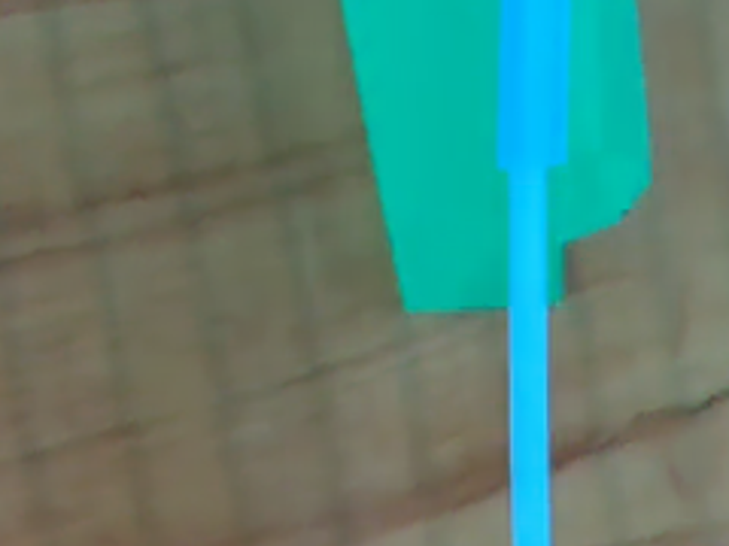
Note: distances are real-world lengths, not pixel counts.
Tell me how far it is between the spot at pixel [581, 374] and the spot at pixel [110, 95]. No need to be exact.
0.24 m.
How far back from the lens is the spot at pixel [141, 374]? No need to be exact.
0.60 m.
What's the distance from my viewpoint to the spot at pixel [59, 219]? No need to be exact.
0.60 m.
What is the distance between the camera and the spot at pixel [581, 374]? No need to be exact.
0.61 m.
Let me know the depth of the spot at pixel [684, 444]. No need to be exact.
0.61 m.
